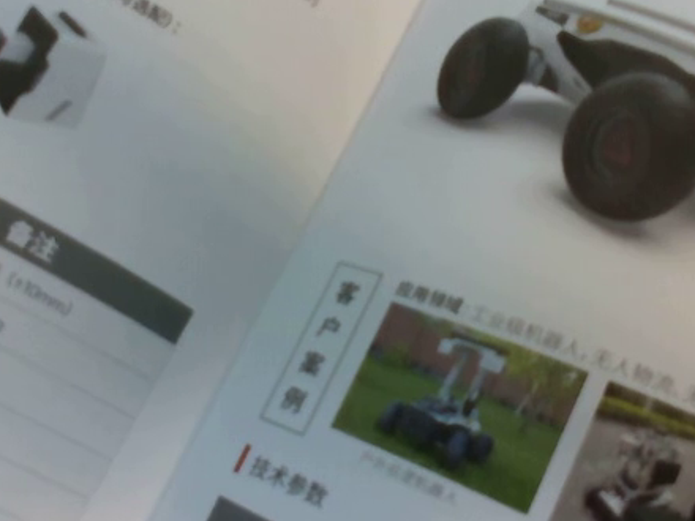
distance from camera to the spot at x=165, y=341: 17.9 centimetres
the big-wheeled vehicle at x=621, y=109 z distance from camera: 18.2 centimetres
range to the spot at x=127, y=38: 18.3 centimetres
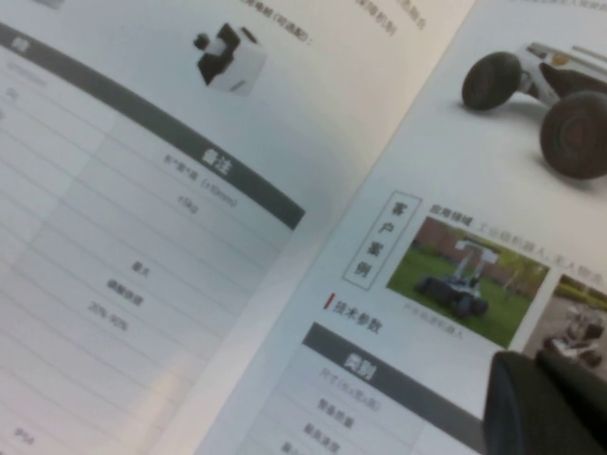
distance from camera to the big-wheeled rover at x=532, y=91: 18.3 centimetres
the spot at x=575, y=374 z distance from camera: 10.3 centimetres
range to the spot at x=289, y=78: 18.3 centimetres
